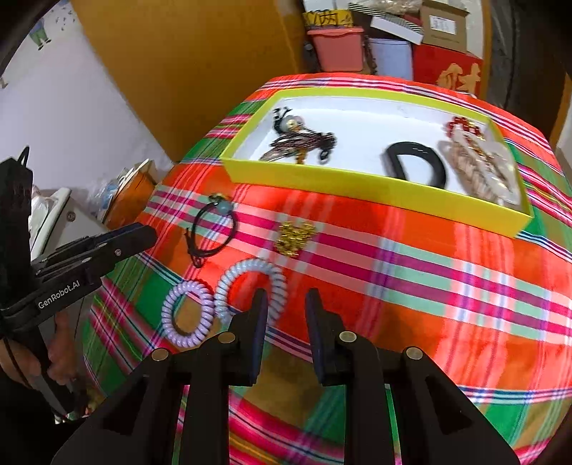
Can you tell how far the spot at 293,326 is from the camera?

approx. 13.2cm

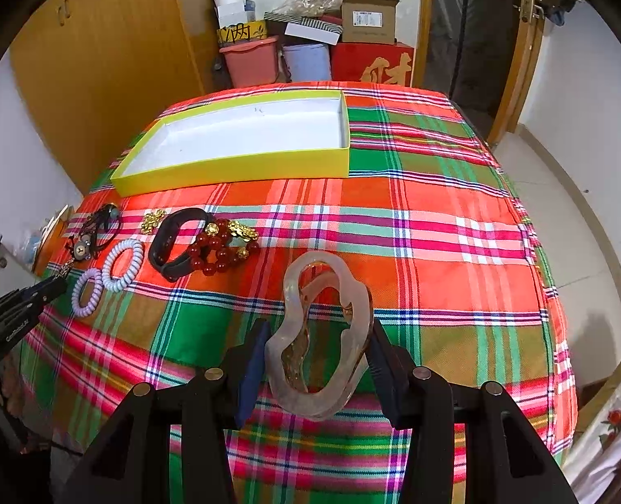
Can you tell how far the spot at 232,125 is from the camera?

approx. 30.3cm

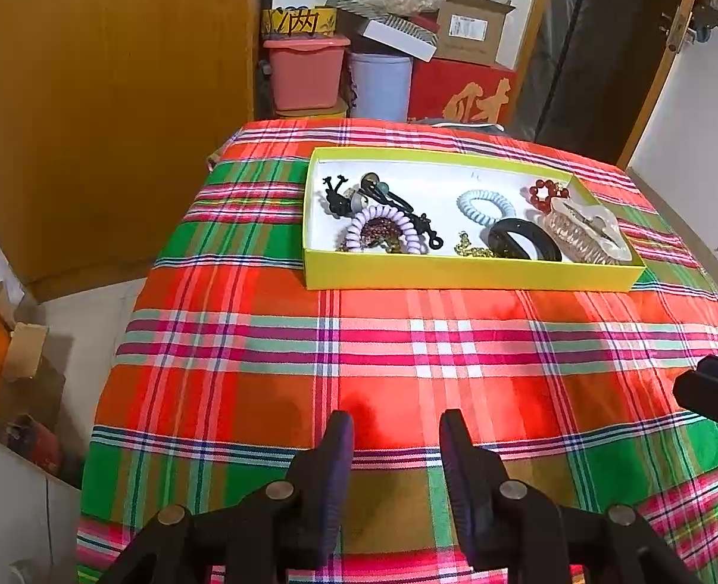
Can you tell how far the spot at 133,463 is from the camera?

approx. 15.2cm

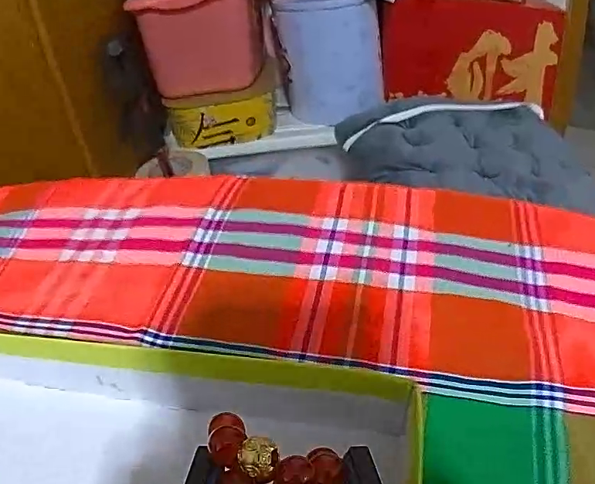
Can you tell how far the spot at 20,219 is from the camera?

approx. 28.7cm

